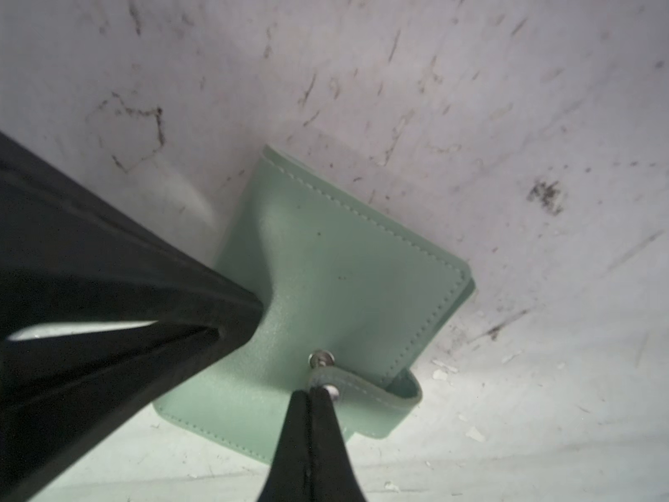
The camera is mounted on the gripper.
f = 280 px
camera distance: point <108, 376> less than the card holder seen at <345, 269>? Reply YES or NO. YES
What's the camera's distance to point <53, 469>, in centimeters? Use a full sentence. The z-distance from the camera to point <53, 469> is 5.3cm.
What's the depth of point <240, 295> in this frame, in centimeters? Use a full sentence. The depth of point <240, 295> is 8.1cm.
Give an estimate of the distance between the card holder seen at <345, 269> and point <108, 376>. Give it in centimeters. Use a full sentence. Between the card holder seen at <345, 269> and point <108, 376>, the distance is 6.5cm.
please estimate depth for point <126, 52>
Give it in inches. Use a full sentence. From the lens, point <126, 52> is about 3.0in away.
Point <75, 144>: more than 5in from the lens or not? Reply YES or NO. NO
